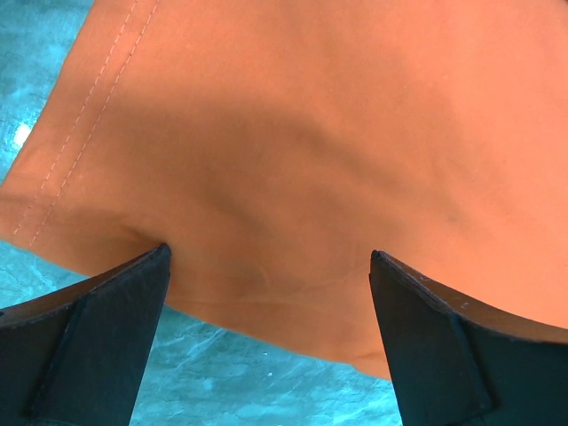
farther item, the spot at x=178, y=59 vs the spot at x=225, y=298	The spot at x=225, y=298
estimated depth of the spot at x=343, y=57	14.5 cm
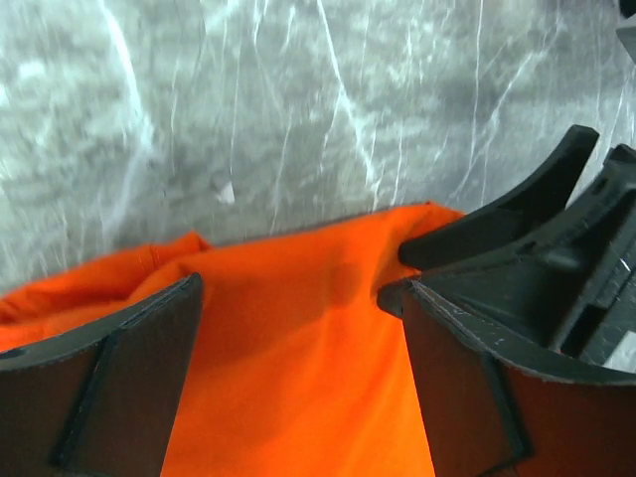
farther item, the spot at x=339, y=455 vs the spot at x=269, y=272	The spot at x=339, y=455
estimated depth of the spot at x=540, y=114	34.9 cm
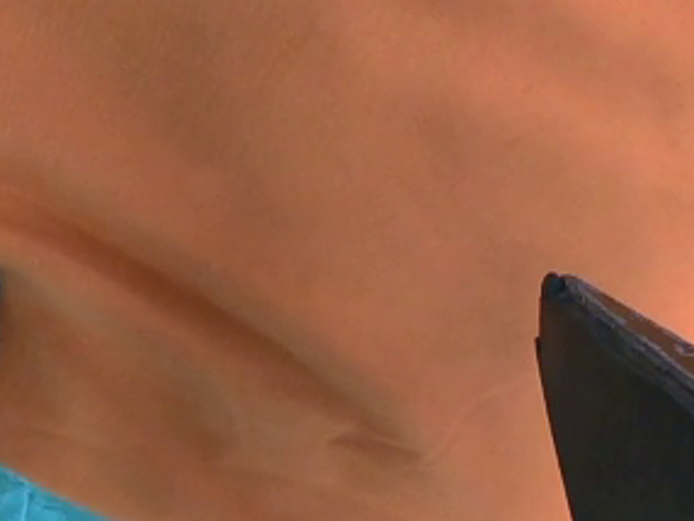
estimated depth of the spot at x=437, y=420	18.9 cm
